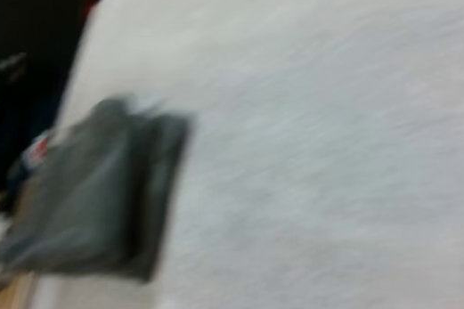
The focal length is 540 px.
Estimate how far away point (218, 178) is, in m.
0.465
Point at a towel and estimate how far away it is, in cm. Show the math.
Pixel: (89, 210)
Edge pixels: (71, 274), (114, 98)
Apparent size = √((114 − 71)² + (274 − 98)²) = 181 px
True size ≈ 16.0 cm
Distance from the camera = focal length × true size ÷ apparent size = 540 × 16.0 ÷ 181 = 47.7 cm
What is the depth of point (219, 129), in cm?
47.5
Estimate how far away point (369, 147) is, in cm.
36.9
